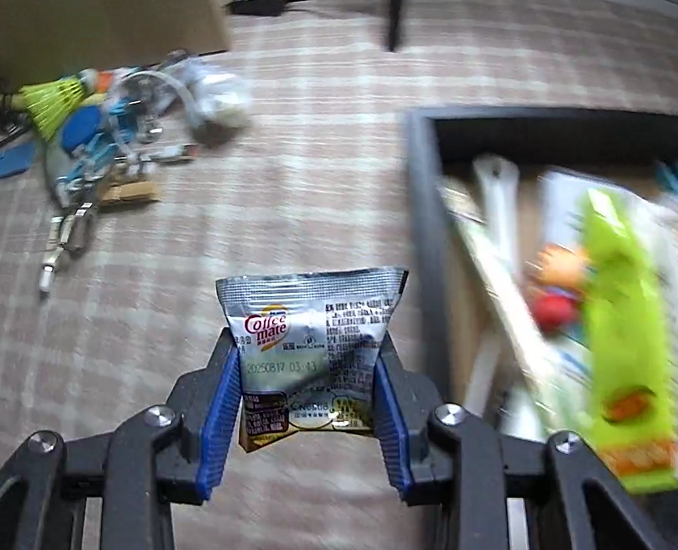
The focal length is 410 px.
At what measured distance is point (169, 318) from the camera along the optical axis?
0.782 feet

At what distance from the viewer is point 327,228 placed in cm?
24.7

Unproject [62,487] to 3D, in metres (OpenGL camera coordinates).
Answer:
(-0.052, -0.044, -0.057)

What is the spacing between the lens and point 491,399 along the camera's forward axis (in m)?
0.20

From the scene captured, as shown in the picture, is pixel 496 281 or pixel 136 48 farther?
pixel 136 48

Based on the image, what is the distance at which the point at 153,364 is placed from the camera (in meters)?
0.23

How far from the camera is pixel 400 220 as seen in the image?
24.4cm

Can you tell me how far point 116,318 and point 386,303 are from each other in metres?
0.21

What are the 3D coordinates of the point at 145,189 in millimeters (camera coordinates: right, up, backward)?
(-137, 59, -260)

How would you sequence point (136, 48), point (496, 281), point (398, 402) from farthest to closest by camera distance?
point (136, 48) → point (496, 281) → point (398, 402)

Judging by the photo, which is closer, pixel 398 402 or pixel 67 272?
pixel 398 402

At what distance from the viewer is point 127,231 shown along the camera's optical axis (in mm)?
263

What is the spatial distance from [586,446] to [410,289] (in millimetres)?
167

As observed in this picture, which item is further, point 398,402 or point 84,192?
point 84,192

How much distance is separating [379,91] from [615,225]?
192mm

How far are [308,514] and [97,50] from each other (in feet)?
1.38

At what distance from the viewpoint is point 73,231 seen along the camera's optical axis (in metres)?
0.25

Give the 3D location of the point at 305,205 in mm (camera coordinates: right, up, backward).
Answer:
(-21, 43, -253)

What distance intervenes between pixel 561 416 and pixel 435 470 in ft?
0.37

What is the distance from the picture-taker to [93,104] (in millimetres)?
302

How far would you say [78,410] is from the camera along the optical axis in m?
0.22

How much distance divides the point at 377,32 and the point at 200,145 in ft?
0.59

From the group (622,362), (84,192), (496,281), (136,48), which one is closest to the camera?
(622,362)
